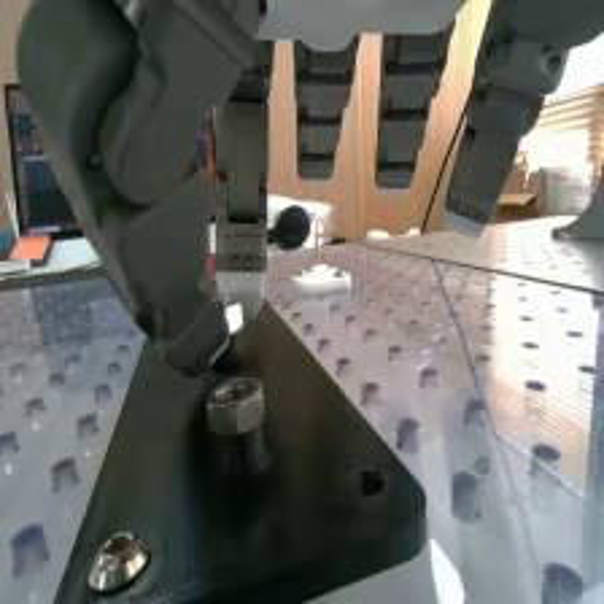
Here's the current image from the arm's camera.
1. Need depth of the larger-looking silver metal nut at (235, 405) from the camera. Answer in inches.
3.2
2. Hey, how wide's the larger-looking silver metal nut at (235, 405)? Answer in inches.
0.5
